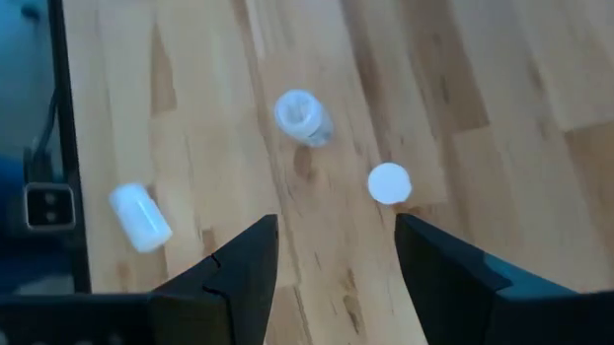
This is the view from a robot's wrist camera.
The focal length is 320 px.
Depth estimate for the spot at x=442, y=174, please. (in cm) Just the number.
25.5
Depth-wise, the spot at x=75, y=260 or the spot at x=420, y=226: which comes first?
spot at x=420, y=226
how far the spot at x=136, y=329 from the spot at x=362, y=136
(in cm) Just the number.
25.3
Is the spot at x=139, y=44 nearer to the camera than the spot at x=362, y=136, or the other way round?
spot at x=362, y=136
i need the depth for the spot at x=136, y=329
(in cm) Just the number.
3.6
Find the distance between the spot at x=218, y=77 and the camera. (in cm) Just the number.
31.9
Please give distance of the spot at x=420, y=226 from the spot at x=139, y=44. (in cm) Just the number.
36.9
